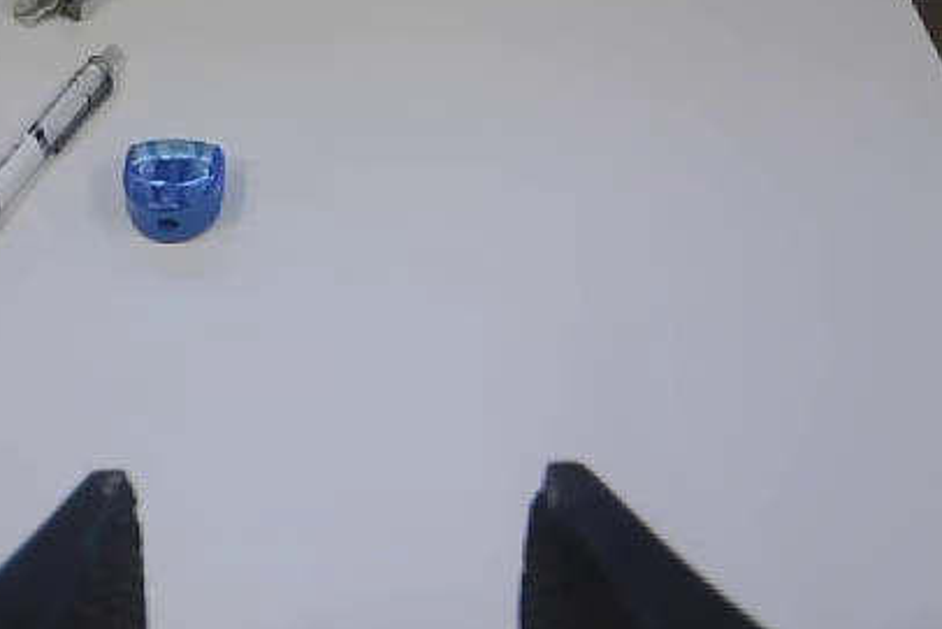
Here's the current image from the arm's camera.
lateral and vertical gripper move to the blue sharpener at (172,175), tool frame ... Left: 52 mm, down: 74 mm.
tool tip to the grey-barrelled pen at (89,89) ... 368 mm.
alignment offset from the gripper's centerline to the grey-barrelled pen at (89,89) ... Left: 90 mm, down: 55 mm.
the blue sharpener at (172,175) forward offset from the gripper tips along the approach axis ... 303 mm.
